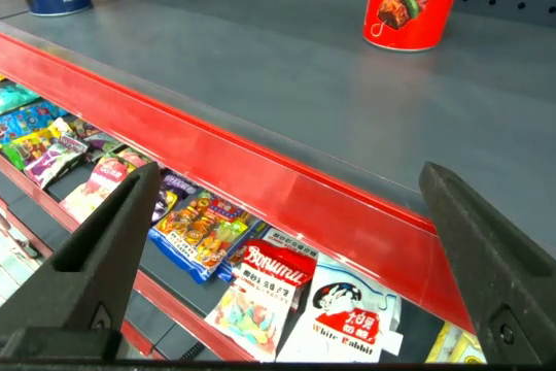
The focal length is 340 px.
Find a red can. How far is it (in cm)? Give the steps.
Pixel: (404, 22)
Edge pixels: (363, 25), (445, 25)
Span in pixels = 445 − 363 = 82 px
Real span ≈ 6.4 cm
Distance from the camera = focal length × real span ÷ span in pixels = 340 × 6.4 ÷ 82 = 26.5 cm
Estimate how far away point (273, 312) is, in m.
0.524
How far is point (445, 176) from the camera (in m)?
0.115
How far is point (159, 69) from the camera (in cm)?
25.9
